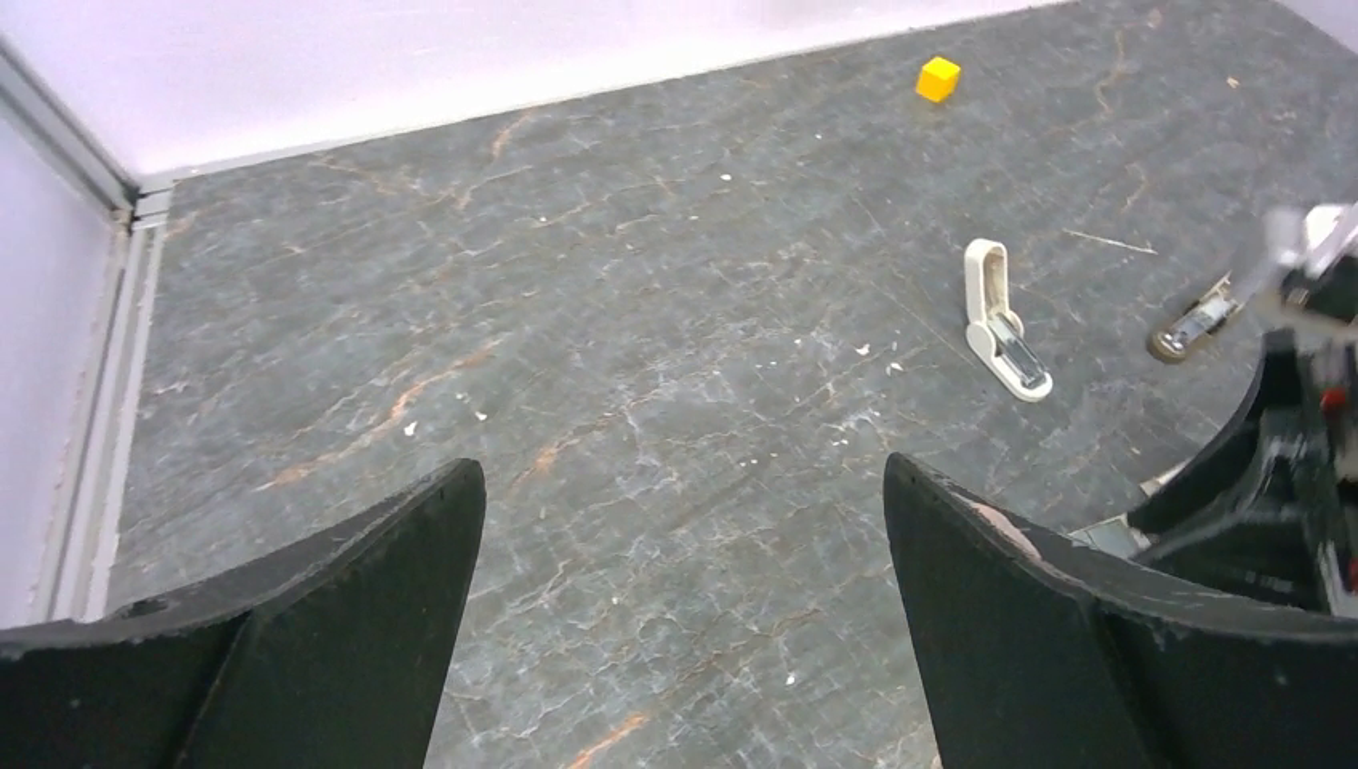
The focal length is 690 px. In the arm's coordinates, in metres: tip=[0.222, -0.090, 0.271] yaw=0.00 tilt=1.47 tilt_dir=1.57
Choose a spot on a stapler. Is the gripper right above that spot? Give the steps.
Stapler: pixel (1006, 343)
Where the gripper would land: (702, 696)
Error right in the image ≈ 0.211 m
Error up in the image ≈ 0.216 m
Image right, in the arm's axes = (cos(yaw), sin(yaw)) = (cos(0.00), sin(0.00)) = (1.000, 0.000)
Image up, in the arm's axes = (-sin(yaw), cos(yaw)) = (0.000, 1.000)
Move = error right · image right + error up · image up = 0.211 · (1.000, 0.000) + 0.216 · (0.000, 1.000) = (0.211, 0.216) m
Target = tip + move = (0.222, -0.090) + (0.211, 0.216) = (0.433, 0.126) m
Length of the move = √(0.211² + 0.216²) = 0.302 m
Lined up (within 0.02 m)? 0.302 ≥ 0.02, so no
